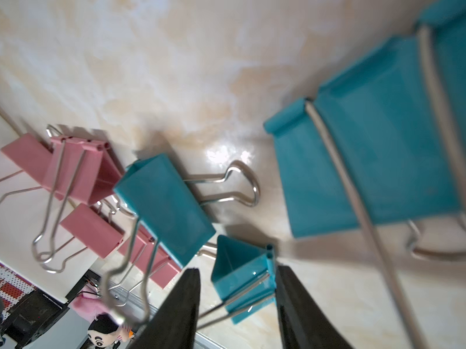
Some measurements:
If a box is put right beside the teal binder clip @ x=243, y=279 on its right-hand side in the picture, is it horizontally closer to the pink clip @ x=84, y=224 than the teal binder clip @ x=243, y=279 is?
no
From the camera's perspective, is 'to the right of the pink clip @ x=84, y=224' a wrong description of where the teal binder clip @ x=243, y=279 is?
no
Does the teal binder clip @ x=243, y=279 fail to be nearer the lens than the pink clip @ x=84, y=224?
no
